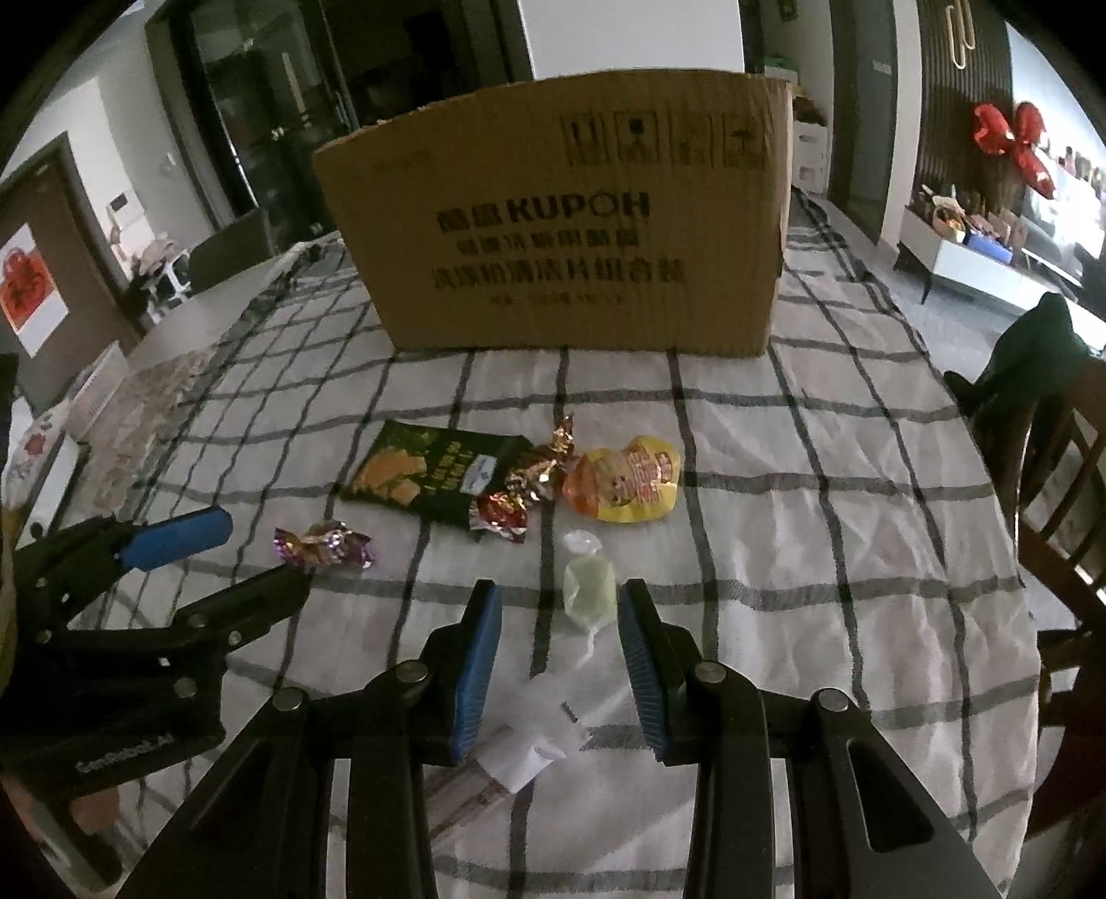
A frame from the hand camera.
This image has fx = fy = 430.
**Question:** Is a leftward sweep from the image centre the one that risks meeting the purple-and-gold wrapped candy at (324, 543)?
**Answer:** yes

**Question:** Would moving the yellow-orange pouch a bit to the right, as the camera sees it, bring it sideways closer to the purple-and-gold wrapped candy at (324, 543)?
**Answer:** no

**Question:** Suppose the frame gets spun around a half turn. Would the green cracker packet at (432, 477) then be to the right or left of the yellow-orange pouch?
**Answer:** right

